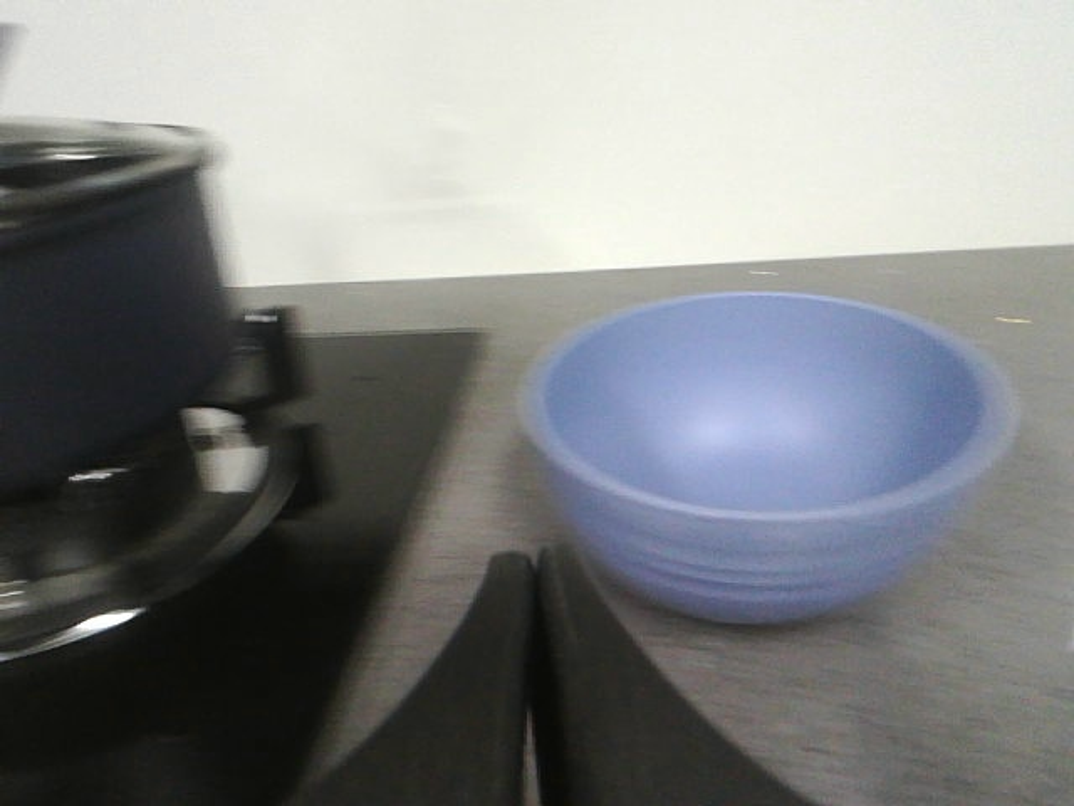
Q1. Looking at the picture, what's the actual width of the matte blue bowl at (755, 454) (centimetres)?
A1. 12.3 centimetres

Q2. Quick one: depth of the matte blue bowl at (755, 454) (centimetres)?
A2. 34.0 centimetres

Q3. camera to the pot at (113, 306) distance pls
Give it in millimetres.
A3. 263 millimetres

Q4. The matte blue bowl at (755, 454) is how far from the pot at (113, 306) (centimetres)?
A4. 24.3 centimetres

